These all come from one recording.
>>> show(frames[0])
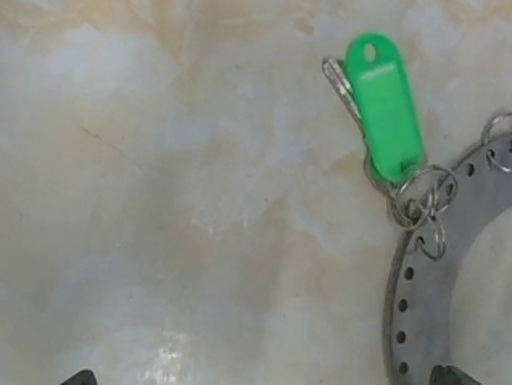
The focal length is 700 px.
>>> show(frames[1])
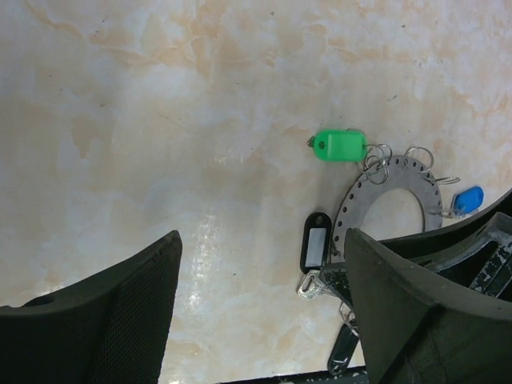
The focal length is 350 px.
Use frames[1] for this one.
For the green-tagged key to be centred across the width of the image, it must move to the left.
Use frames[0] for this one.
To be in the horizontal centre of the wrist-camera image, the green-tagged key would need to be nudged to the left.
